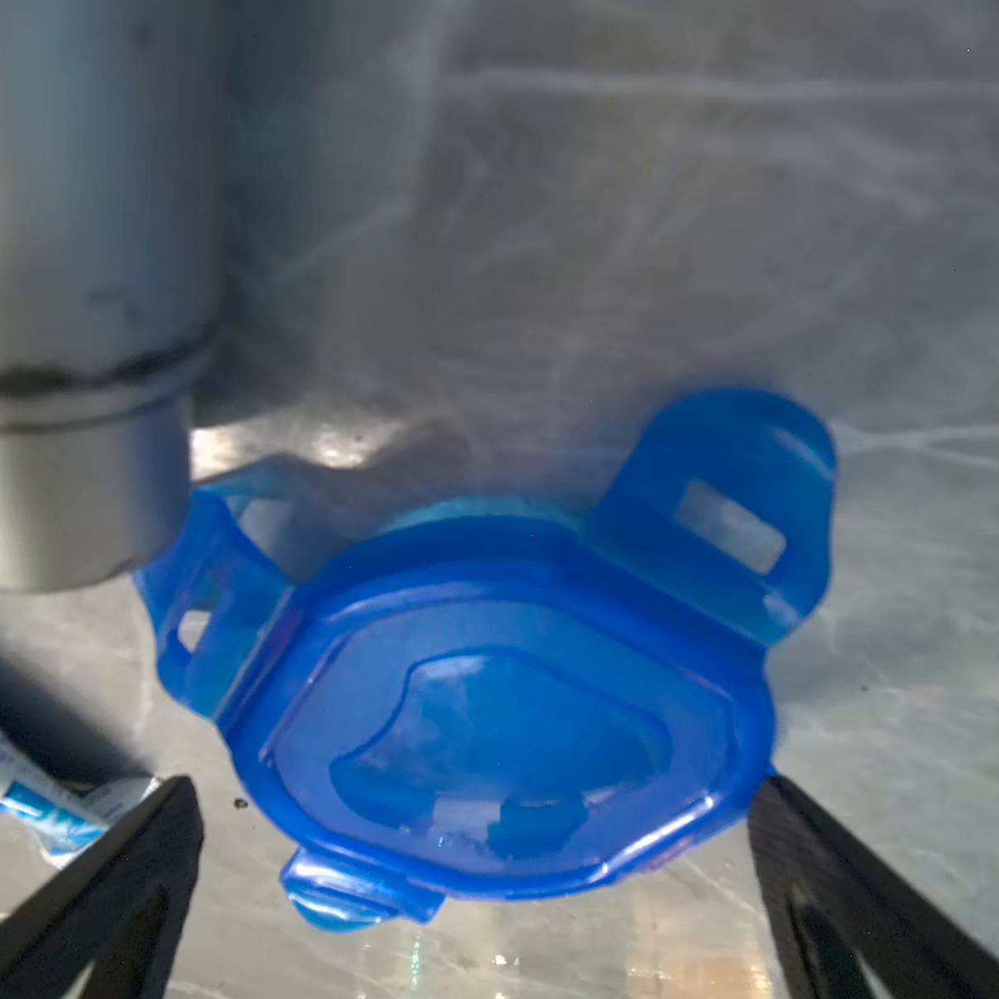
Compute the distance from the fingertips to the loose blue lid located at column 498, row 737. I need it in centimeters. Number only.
1.3
